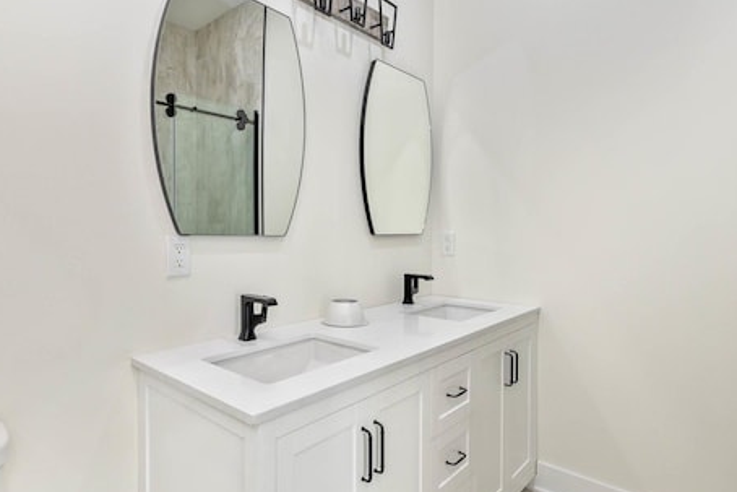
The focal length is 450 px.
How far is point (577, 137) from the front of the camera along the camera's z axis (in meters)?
2.08

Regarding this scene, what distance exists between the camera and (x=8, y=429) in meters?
0.98

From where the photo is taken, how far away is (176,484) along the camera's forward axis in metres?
1.08

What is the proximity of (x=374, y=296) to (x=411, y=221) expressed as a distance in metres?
0.45

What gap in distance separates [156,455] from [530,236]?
1.78m

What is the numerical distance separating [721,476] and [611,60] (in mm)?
1637

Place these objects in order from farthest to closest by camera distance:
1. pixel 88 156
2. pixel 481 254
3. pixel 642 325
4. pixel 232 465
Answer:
1. pixel 481 254
2. pixel 642 325
3. pixel 88 156
4. pixel 232 465

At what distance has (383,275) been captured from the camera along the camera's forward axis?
84.9 inches

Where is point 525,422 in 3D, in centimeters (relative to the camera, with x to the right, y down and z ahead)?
(67, 77, 209)

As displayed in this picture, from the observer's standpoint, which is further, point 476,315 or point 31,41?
point 476,315

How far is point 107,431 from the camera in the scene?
1.15 m

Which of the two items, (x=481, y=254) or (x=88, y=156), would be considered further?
(x=481, y=254)

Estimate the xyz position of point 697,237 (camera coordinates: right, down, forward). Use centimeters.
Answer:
(120, -3, 184)

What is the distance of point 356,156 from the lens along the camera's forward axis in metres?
2.00

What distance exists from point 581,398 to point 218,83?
6.40 feet

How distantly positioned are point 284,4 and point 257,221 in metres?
0.82

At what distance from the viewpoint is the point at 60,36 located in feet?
3.45

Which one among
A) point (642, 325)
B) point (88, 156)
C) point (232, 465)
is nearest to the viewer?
point (232, 465)

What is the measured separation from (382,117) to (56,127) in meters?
1.39

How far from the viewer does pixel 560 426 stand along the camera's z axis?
7.05 feet

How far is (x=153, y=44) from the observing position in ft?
4.07

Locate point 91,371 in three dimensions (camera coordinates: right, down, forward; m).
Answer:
(-0.73, 0.33, 1.12)

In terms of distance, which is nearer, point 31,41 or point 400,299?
point 31,41
